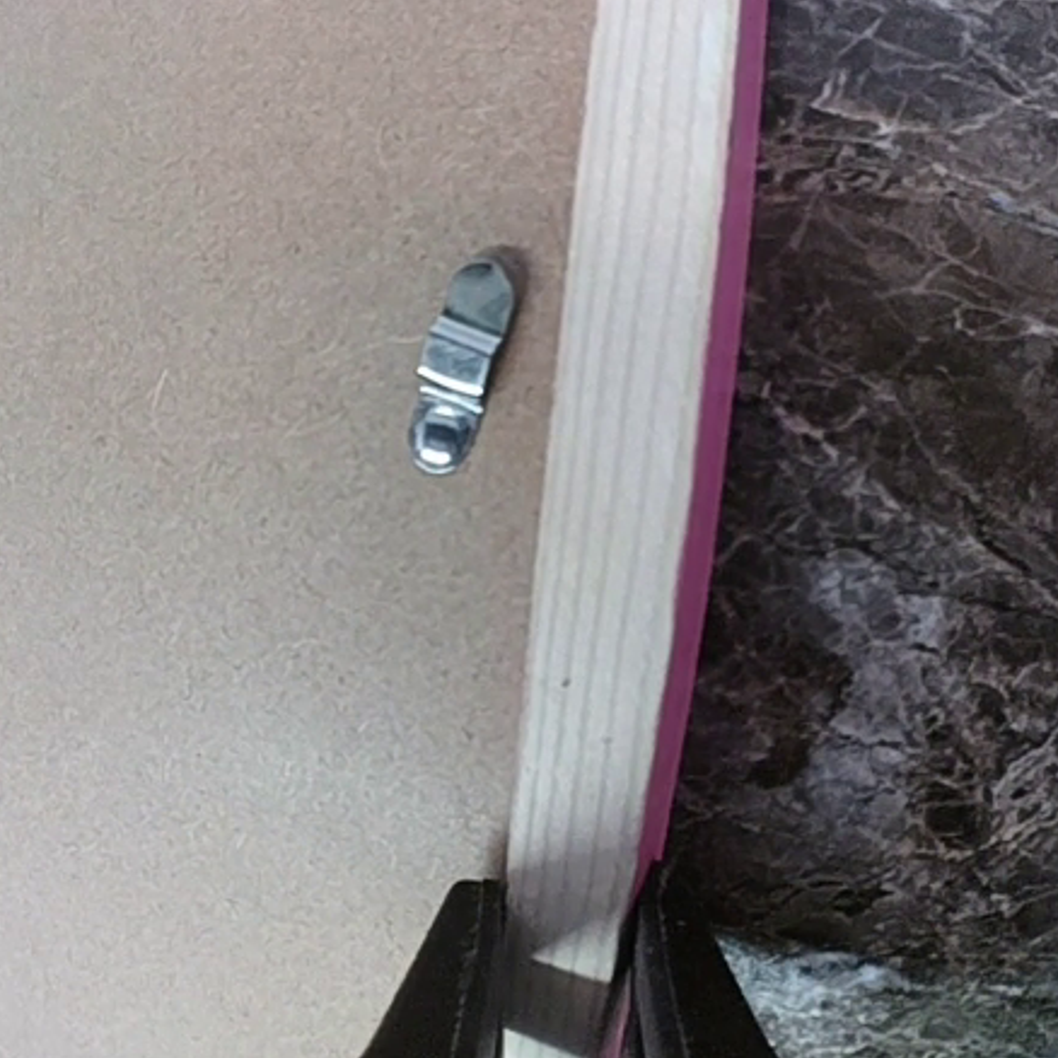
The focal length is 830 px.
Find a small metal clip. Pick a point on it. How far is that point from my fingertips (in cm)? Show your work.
Where the fingertips would meet: at (568, 914), depth ≈ 9.4 cm
Small metal clip: at (460, 349), depth ≈ 9.3 cm
Forward = object depth − fingertip depth = 9.3 − 9.4 = -0.1 cm
Right of the fingertips ≈ -1.2 cm
Down from the fingertips ≈ -6.8 cm
Distance = √(forward² + right² + down²) = √((-0.1)² + (-1.2)² + (-6.8)²) = 6.9 cm
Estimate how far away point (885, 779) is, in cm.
9.0
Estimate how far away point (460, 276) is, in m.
0.092
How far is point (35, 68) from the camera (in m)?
0.113
